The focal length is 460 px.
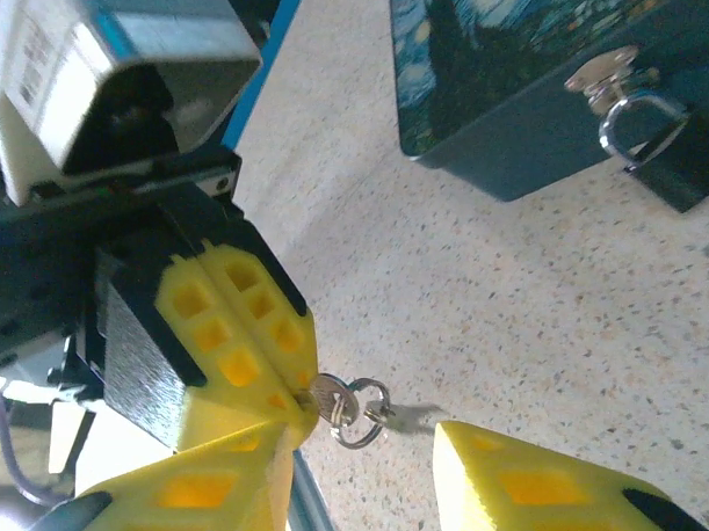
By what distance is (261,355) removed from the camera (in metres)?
0.131

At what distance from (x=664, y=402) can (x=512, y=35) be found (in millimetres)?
155

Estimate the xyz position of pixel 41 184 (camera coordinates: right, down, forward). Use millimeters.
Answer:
(-87, -22, 126)

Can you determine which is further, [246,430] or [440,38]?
[440,38]

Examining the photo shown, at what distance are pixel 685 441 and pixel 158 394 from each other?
18.4cm

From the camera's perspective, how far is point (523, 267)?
0.767 feet

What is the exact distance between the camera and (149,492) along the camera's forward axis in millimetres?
64

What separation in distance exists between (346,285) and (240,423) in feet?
0.747

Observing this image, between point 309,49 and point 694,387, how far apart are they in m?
0.469

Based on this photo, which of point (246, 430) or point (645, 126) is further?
point (645, 126)

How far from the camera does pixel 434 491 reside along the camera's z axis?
0.243m

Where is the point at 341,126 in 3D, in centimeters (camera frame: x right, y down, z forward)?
(-1.1, -12.3, 40.7)

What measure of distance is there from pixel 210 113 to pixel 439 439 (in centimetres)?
10.0

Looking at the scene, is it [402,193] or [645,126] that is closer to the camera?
[645,126]

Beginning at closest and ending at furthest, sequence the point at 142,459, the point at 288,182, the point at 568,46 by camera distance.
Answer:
1. the point at 568,46
2. the point at 288,182
3. the point at 142,459

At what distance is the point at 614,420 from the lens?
184mm

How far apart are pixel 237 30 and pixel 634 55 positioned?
13.0 centimetres

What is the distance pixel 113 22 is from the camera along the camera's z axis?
0.267 ft

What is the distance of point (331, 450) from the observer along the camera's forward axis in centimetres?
31.7

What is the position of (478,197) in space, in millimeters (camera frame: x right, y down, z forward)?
(73, -40, 268)

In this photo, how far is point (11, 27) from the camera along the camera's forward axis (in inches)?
3.47

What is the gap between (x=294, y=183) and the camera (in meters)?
0.452

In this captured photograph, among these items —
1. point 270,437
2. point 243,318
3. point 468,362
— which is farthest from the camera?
point 468,362
